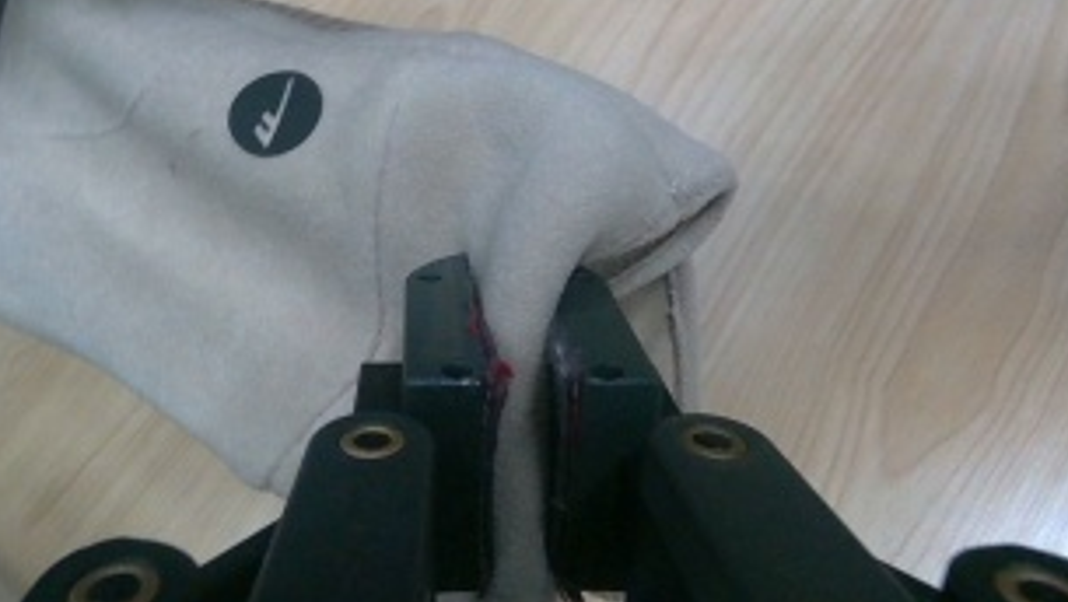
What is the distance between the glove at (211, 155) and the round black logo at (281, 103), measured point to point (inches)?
0.6in

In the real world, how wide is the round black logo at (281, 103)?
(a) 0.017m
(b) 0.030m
(a) 0.017m

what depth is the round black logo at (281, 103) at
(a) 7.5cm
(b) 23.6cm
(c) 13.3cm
(c) 13.3cm

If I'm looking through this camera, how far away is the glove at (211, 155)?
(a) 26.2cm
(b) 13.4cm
(b) 13.4cm

